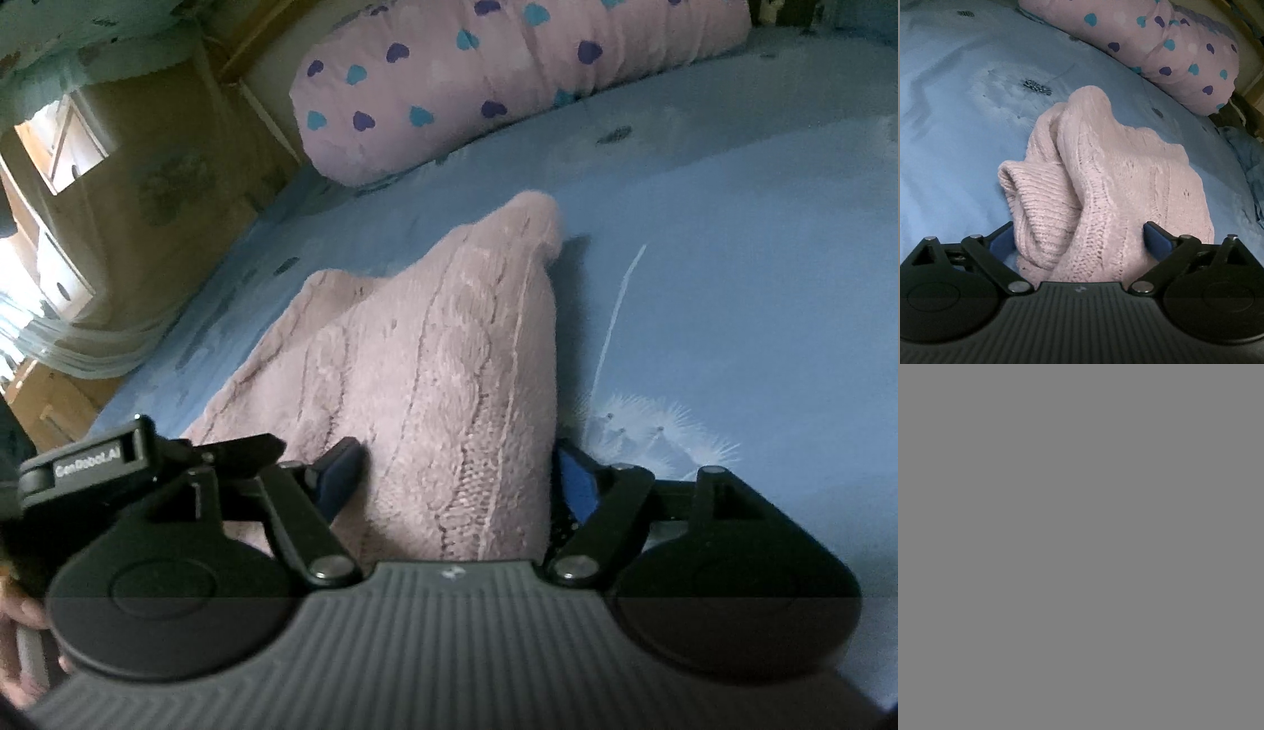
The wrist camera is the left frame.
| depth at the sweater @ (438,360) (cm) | 14.7 |
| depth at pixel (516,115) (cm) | 60.9 |
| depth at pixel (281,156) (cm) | 132.7 |
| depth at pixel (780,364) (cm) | 12.6 |
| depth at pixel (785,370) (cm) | 12.3 |
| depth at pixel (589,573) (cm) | 5.5 |
